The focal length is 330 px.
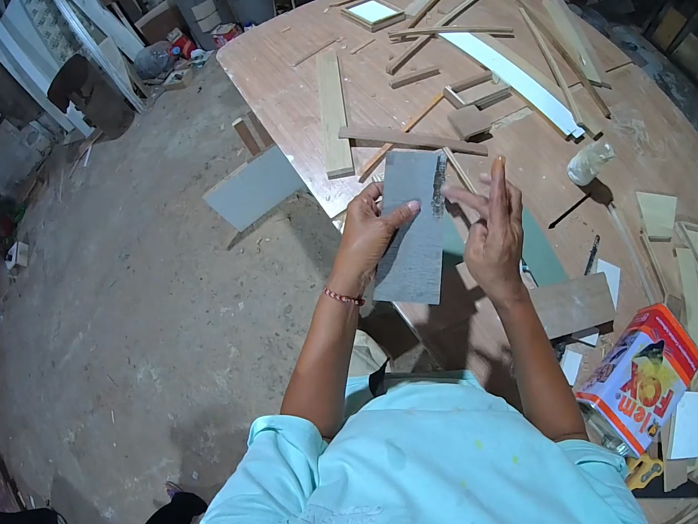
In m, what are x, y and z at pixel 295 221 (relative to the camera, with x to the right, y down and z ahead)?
(-0.247, -0.187, 1.505)

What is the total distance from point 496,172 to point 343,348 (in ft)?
0.78

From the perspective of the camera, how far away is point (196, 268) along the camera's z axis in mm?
1512

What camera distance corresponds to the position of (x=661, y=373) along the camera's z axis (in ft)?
1.17

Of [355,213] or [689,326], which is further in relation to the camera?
[689,326]

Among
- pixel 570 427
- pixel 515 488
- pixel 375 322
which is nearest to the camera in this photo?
pixel 515 488

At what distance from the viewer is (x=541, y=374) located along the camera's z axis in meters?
0.31

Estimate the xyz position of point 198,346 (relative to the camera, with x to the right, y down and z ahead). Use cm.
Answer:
(-70.9, 37.0, 139.6)

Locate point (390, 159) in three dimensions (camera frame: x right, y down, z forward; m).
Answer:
(0.046, -0.120, 0.375)

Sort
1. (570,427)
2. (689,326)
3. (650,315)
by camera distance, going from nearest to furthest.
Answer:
1. (570,427)
2. (650,315)
3. (689,326)

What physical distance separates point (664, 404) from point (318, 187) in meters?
0.79

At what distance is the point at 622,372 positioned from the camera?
0.39 m

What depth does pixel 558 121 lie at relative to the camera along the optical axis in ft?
2.07

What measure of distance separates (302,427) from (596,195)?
73.8 cm

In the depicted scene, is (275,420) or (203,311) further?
(203,311)

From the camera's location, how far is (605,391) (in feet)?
1.28

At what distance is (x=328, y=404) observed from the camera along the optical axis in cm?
34.5

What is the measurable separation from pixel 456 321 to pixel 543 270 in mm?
201

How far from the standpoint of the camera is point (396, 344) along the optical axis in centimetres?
131.1

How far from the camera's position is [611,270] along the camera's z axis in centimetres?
51.4

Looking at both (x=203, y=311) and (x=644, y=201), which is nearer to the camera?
(x=644, y=201)

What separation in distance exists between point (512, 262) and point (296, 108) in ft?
2.10

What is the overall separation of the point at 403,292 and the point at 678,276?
2.425ft
